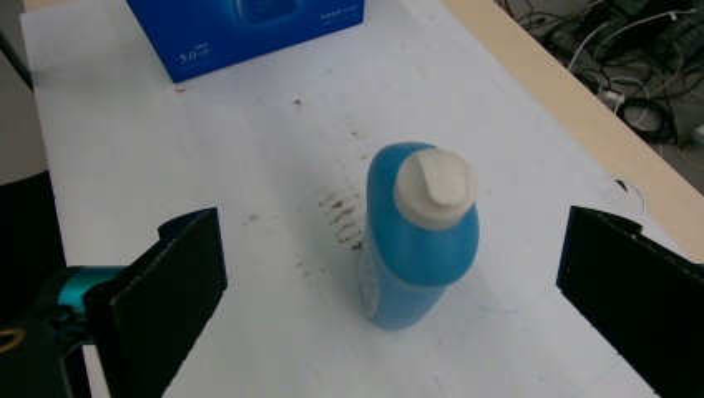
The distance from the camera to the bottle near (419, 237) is 6 inches.
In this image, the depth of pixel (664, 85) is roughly 49 inches.
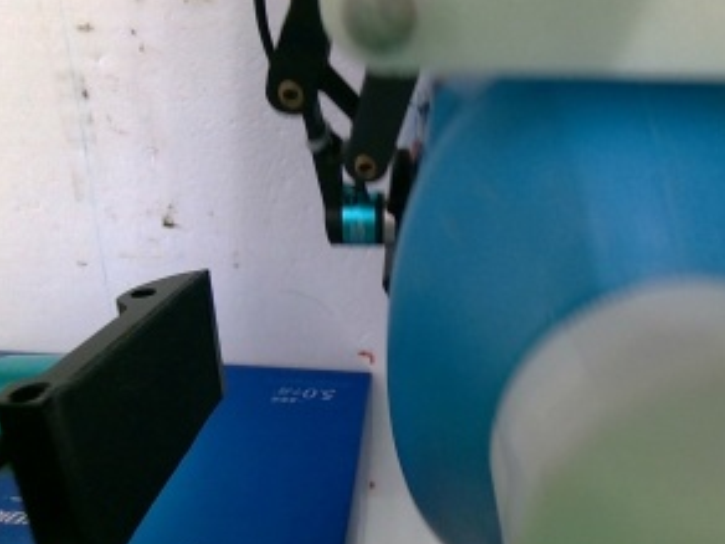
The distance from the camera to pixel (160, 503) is 9 inches.
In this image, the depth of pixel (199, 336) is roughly 5 inches.
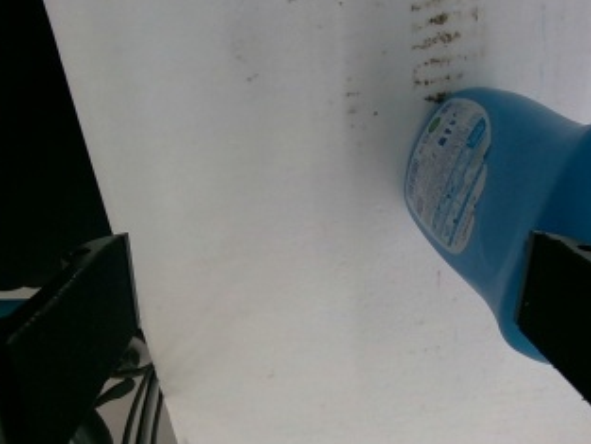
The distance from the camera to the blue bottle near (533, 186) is 5 inches.
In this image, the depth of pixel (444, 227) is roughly 8 inches.
